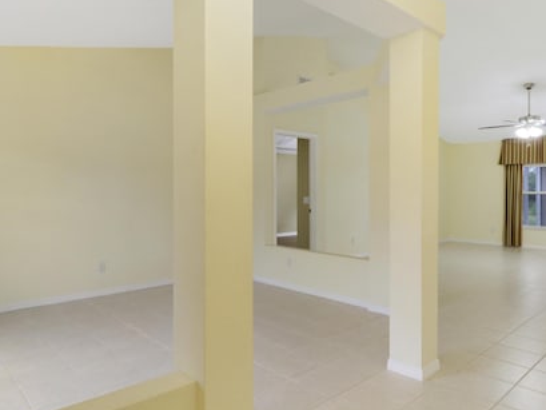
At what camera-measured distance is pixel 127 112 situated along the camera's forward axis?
4.56 meters

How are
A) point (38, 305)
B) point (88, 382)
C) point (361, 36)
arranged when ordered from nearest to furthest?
point (88, 382) < point (38, 305) < point (361, 36)

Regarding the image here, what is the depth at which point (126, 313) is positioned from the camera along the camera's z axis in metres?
3.86

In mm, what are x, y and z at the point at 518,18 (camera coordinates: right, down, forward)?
(2580, -1978, 4129)

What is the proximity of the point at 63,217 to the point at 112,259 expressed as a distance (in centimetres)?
76

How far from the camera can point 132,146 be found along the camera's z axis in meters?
4.64

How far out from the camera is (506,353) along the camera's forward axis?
122 inches

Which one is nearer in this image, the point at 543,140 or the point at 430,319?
the point at 430,319

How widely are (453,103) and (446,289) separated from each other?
373 cm

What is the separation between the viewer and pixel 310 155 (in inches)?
251

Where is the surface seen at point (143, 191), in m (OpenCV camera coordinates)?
(-1.65, -0.17, 4.76)

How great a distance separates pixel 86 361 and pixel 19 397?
0.53m

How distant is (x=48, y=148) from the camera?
4033mm

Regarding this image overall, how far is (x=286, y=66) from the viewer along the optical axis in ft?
20.1

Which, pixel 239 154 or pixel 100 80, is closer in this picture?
pixel 239 154

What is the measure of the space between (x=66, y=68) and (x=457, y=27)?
4.47 meters

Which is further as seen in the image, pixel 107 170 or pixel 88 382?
pixel 107 170

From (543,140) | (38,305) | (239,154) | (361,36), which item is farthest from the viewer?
(543,140)

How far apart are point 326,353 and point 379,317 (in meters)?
1.09

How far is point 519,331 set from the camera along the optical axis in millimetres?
3566

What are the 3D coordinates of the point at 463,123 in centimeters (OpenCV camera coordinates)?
(401, -173, 826)

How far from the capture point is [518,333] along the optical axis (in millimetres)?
3533

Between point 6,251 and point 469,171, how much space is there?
9635 mm
